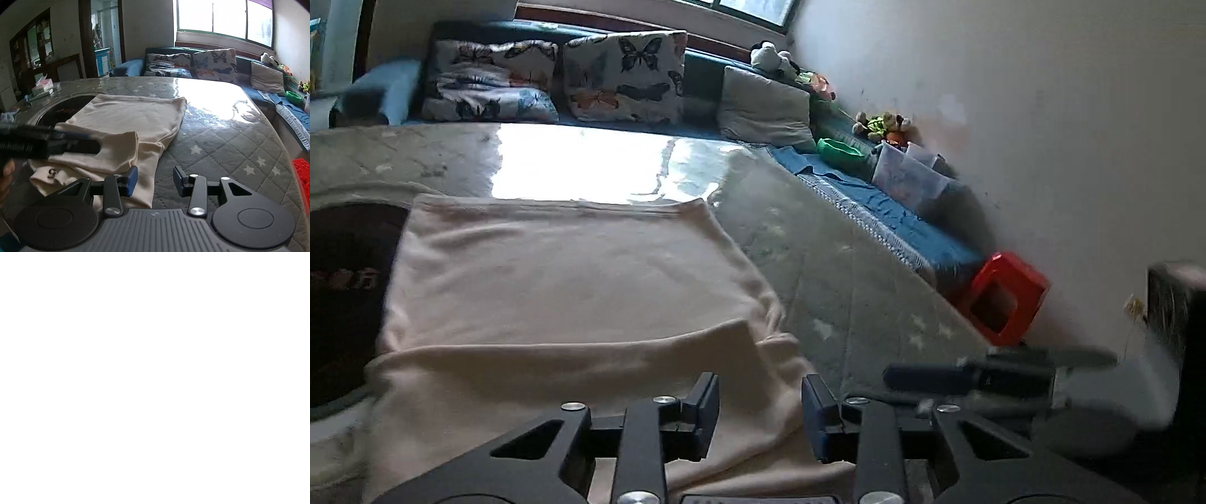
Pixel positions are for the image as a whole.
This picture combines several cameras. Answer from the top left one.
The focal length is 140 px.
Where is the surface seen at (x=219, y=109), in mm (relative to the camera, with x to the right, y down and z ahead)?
(176, -68, 364)

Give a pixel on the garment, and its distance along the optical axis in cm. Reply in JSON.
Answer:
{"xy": [131, 120], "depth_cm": 31.8}

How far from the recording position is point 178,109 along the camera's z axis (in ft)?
1.14

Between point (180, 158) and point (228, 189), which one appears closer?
point (228, 189)

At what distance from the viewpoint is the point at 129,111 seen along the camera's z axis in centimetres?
35.4

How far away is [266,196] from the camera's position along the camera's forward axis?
0.497ft

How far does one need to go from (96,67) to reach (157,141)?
2842 mm

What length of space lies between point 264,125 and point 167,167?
292 mm

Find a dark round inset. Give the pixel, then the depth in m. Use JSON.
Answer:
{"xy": [57, 112], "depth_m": 0.395}

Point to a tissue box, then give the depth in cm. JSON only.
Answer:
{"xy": [43, 86], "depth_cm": 56.0}

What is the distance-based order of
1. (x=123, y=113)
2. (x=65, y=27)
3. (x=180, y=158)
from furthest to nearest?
(x=65, y=27) → (x=123, y=113) → (x=180, y=158)

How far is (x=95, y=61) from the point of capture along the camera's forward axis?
92.78 inches

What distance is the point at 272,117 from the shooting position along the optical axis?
1252 millimetres

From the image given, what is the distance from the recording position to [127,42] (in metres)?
1.89

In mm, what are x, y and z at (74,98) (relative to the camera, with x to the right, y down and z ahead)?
(-308, -133, 471)

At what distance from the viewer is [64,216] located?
43 millimetres

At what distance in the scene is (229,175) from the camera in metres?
0.19

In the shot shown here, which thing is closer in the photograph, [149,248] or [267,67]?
[149,248]

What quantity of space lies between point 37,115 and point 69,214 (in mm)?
534

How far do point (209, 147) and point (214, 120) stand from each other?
0.327 feet
